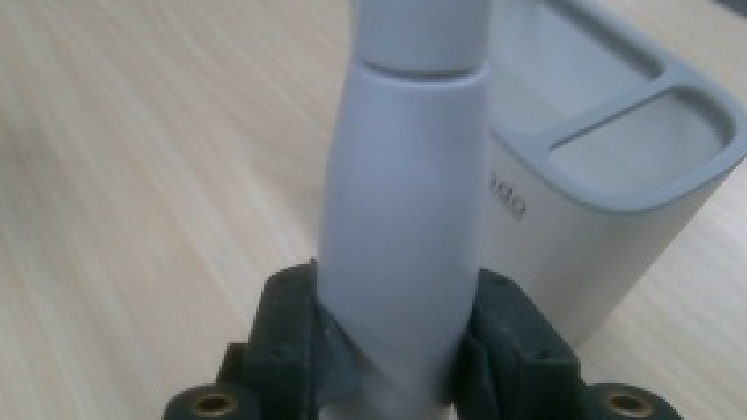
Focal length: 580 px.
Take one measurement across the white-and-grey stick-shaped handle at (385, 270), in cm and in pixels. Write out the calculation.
Real size ≈ 2.4 cm
Endpoints: (317, 264), (475, 278)
Size in pixels = sqrt((475 - 317)^2 + (278 - 264)^2) = 159 px
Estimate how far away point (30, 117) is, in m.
0.347
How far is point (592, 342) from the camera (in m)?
0.263
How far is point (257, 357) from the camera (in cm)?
7.3
